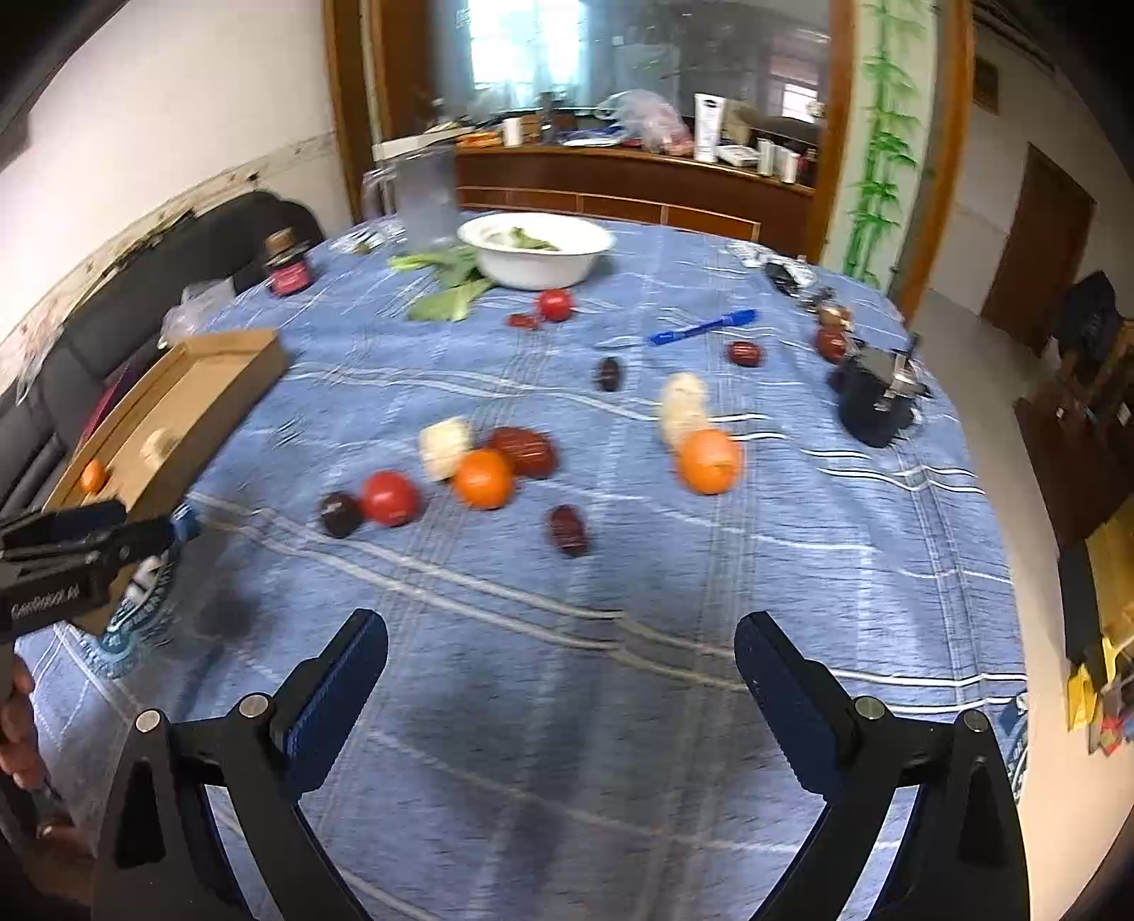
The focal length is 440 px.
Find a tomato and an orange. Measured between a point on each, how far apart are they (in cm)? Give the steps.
Tomato: pixel (388, 497), depth ~ 21.3 cm
Orange: pixel (484, 478), depth ~ 22.0 cm
Gap in the image plane ~ 5.1 cm
Depth gap = 22.0 - 21.3 = 0.7 cm
Straight-line distance = sqrt(gap in the image plane**2 + depth gap**2) = sqrt(5.1**2 + 0.7**2) = 5.1 cm
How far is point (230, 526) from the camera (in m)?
0.225
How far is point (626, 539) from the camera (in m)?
0.221
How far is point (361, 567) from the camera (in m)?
0.211
